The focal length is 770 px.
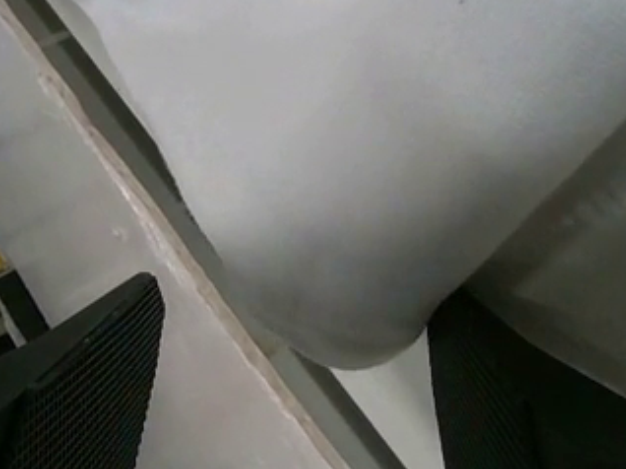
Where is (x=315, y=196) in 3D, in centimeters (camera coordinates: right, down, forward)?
(0.1, -0.6, 12.2)

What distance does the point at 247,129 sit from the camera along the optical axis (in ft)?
0.443

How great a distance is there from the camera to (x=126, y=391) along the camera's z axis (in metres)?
0.125

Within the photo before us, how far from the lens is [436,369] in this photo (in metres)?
0.140

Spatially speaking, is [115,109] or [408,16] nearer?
[408,16]

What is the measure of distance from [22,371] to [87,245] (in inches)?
12.13

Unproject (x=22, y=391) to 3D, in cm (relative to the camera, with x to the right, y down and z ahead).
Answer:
(-3.3, 1.8, 8.9)

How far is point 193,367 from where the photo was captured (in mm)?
325

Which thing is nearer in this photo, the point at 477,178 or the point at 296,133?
the point at 477,178

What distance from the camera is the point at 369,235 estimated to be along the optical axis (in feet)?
0.383

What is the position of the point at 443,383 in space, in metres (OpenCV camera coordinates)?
(0.022, 0.025, 0.131)

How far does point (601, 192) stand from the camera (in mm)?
104

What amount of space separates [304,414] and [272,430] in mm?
32

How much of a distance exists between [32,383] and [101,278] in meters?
0.327

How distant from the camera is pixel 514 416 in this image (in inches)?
3.37

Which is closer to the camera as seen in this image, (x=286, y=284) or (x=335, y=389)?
(x=286, y=284)

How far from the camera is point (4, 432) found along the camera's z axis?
79 millimetres

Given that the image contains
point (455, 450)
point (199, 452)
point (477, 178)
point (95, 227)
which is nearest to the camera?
point (477, 178)

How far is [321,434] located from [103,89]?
0.143 meters

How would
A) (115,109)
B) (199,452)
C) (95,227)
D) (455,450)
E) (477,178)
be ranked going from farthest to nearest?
(199,452) → (95,227) → (115,109) → (455,450) → (477,178)

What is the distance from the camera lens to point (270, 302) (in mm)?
143

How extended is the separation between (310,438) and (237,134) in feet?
0.441
